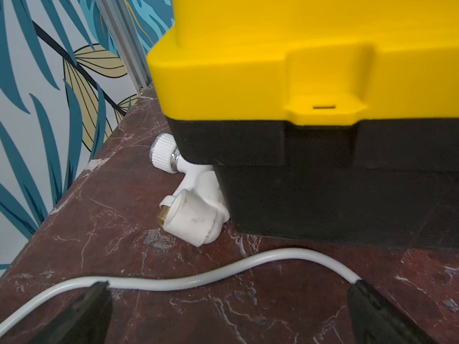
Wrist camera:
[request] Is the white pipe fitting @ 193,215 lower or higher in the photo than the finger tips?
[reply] higher
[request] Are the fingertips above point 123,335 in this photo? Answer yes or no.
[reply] yes
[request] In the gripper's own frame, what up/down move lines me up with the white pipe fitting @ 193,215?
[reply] 0.036 m down
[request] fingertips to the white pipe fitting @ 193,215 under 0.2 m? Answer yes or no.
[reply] yes
